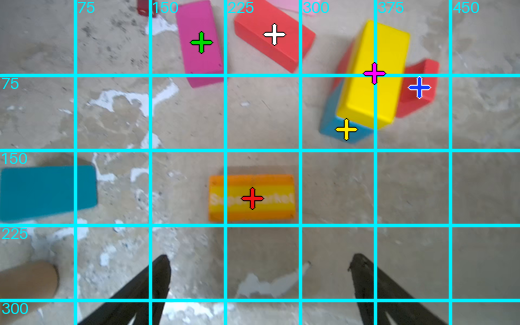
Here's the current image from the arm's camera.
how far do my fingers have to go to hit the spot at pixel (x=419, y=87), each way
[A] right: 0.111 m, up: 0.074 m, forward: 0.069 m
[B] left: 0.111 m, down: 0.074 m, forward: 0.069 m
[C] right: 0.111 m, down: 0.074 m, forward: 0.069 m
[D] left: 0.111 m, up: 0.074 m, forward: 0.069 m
A
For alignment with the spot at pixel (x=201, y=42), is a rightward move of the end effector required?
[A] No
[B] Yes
A
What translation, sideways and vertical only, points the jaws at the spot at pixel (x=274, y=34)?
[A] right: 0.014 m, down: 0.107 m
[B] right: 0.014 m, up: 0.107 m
B
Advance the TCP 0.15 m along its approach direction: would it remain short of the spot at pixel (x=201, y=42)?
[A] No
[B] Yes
A
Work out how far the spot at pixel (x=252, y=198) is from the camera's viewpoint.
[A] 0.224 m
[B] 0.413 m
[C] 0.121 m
C
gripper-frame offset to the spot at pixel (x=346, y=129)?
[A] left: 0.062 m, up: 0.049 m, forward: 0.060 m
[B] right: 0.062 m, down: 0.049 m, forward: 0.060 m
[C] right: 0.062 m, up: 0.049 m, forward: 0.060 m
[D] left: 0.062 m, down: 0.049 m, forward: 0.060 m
C
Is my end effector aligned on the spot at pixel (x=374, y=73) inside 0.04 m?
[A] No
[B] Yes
A
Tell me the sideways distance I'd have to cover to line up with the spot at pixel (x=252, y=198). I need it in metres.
left: 0.003 m
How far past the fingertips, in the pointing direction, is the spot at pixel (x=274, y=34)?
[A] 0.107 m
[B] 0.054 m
A
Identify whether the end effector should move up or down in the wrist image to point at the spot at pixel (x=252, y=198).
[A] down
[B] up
B
